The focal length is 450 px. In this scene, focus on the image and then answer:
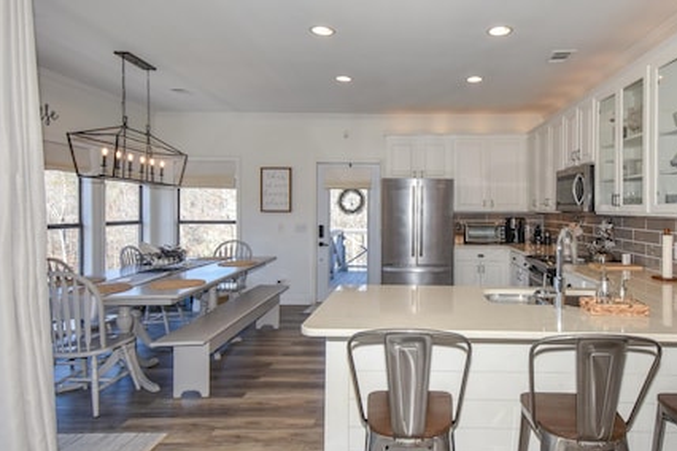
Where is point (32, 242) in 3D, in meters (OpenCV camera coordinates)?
(-1.14, 0.06, 1.89)

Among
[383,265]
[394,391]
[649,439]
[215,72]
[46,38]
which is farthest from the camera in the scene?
[383,265]

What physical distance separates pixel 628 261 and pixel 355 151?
3.71 m

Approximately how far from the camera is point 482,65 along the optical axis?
3720 mm

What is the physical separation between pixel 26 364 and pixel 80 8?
7.52ft

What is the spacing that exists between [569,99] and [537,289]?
3363 millimetres

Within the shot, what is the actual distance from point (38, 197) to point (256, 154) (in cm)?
449

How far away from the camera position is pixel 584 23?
275cm

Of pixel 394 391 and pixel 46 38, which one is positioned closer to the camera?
pixel 394 391

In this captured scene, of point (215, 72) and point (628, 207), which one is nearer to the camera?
point (628, 207)

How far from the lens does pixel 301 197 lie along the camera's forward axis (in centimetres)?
625

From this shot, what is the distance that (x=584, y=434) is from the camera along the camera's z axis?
1.41 m

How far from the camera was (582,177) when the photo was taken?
342 centimetres

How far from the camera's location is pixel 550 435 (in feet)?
4.86

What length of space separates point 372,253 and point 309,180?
1325 mm

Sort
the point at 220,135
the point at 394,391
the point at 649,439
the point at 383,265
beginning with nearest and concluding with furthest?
the point at 394,391 < the point at 649,439 < the point at 383,265 < the point at 220,135

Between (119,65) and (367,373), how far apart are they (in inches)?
150

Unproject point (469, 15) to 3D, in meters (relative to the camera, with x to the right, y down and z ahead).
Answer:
(0.85, -1.36, 2.73)

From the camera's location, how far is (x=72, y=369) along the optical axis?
4124mm

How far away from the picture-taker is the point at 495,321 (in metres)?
1.77

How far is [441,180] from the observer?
5318 millimetres

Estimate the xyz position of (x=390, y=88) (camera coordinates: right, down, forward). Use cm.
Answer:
(56, -145, 461)
